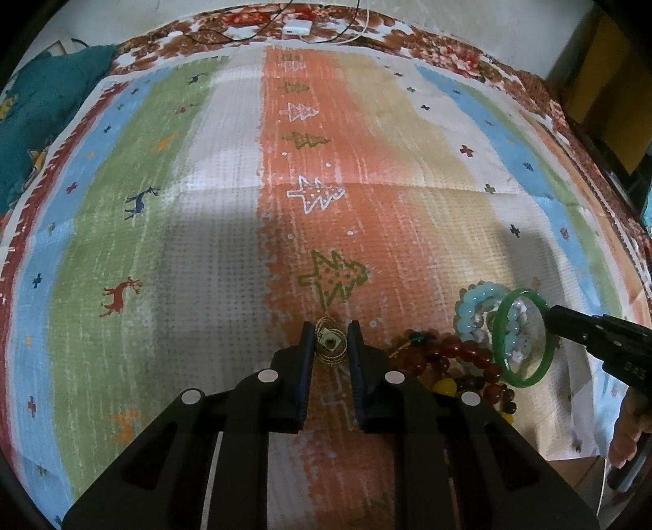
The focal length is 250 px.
Question: How far away does point (466, 204) sit from the point where this was shot?
Answer: Roughly 0.205 m from the viewpoint.

Question: Please compare point (428, 305) and point (521, 281) and say which is nearer to the camera.
Answer: Point (428, 305), it seems.

Question: Straight-line distance, point (428, 305) to point (219, 71)?
Answer: Estimated: 0.427 m.

Question: Has point (268, 135) got more than 0.1 m of space between it and the camera?
Answer: yes

Question: In this picture, how far from the camera is point (219, 71)?
Answer: I'd say 0.271 m.

Question: does point (311, 198) sit further than 0.25 m away from the lens
Answer: no

Question: Give me the range from the camera to point (409, 300).
Answer: Its depth is about 0.153 m.

